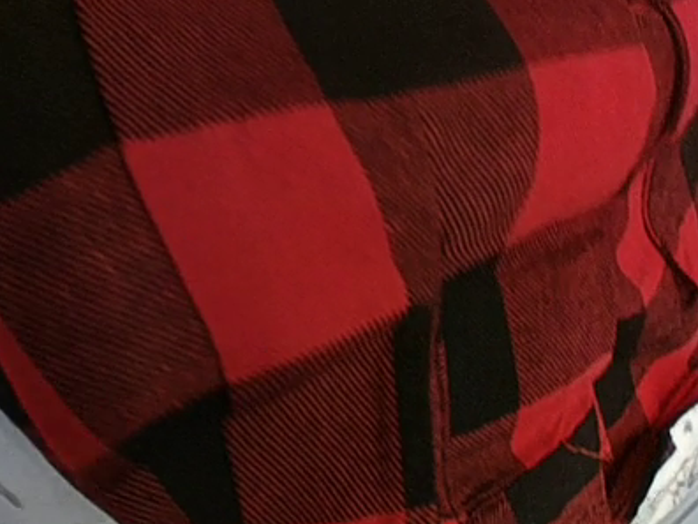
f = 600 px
From the surface at (395, 14) to the surface at (631, 207) it is 9.2 centimetres.
The image puts the surface at (413, 362) at a depth of 9.2 centimetres.
Relative to the camera, the surface at (497, 410) sits at a depth of 11.4 centimetres.
Relative to the camera, the surface at (653, 441) sits at a depth of 16.6 centimetres.
The surface at (594, 152) has a depth from the camera of 10.9 centimetres.
Of the surface at (395, 14) and the surface at (623, 389), the one in front from the camera's view is the surface at (395, 14).
The estimated depth of the surface at (631, 207) from the camera is 15.0 centimetres.
Straight-line distance, the surface at (413, 362) to the surface at (497, 410): 3.3 centimetres.
